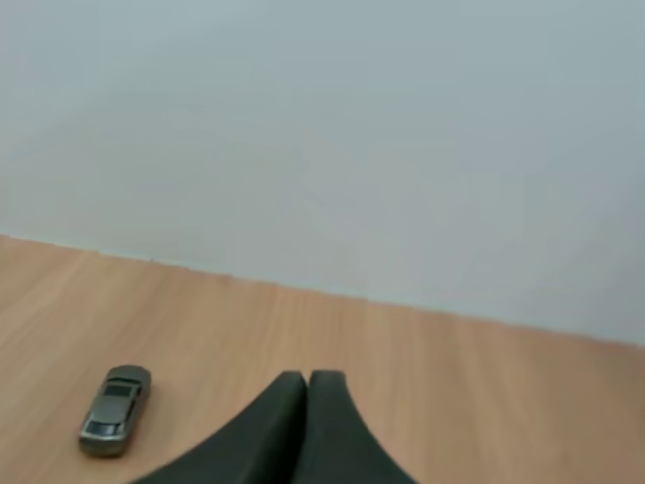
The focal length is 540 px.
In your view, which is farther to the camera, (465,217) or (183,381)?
(465,217)

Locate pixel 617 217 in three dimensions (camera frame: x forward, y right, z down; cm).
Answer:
(44.7, 25.5, -2.1)

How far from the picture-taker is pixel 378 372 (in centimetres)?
40.6

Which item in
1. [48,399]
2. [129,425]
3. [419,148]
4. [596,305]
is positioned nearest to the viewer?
[129,425]

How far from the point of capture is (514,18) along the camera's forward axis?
396 millimetres

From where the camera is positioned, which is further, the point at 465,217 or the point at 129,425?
the point at 465,217

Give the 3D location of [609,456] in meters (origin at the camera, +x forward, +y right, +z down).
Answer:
(0.351, 0.196, 0.147)

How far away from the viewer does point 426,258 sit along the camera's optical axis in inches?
19.02

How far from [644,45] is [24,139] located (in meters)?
0.508

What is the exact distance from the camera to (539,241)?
464 millimetres

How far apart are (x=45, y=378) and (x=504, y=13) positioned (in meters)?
0.405

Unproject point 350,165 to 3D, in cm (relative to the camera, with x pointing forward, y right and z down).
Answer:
(45.6, 2.4, -6.4)

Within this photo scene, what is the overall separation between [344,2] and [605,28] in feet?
0.647

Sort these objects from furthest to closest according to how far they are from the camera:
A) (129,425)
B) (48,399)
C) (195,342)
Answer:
1. (195,342)
2. (48,399)
3. (129,425)

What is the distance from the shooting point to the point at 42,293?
17.45 inches

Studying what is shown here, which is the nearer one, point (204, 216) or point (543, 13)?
point (543, 13)

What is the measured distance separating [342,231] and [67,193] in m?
0.244

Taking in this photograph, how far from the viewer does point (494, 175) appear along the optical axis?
1.460 feet

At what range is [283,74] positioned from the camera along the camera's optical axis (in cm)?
43.3

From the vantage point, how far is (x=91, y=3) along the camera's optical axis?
428 millimetres

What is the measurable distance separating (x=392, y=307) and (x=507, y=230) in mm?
125

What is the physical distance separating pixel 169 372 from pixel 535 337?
1.037 ft

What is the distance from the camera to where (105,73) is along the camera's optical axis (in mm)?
449
